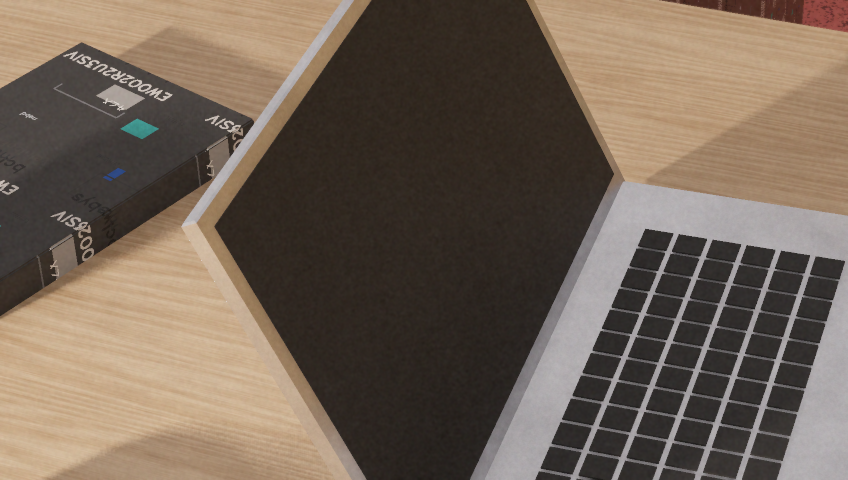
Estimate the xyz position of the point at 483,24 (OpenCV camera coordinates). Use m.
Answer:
(0.031, -0.113, 1.196)

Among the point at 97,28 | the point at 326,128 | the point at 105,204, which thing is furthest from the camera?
the point at 97,28

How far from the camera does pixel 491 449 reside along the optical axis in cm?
111.1

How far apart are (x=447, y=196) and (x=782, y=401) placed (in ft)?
0.645

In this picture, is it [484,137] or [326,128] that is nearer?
[326,128]

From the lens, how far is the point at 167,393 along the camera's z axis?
1.181m

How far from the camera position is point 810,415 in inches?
44.44

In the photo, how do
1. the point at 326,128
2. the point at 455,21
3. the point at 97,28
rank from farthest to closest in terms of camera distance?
the point at 97,28 > the point at 455,21 > the point at 326,128

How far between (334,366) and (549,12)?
52.8 cm

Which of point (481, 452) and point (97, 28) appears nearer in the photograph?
point (481, 452)

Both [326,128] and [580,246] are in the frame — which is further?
[580,246]

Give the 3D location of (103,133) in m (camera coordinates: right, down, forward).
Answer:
(-0.189, -0.063, 1.344)

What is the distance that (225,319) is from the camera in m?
1.230

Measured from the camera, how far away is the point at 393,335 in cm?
105.6

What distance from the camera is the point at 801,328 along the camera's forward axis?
1.183 m

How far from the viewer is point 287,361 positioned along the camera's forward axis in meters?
0.980

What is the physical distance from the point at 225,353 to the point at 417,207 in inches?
6.54

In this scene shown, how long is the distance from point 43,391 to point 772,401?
1.234 feet

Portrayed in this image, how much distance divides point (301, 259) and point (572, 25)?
507 millimetres

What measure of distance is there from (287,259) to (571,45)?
494 millimetres

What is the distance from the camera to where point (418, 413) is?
1061 mm

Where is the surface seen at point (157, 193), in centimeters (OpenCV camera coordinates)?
(-15.3, -2.7, 130.6)

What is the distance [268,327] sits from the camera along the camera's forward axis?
974 millimetres
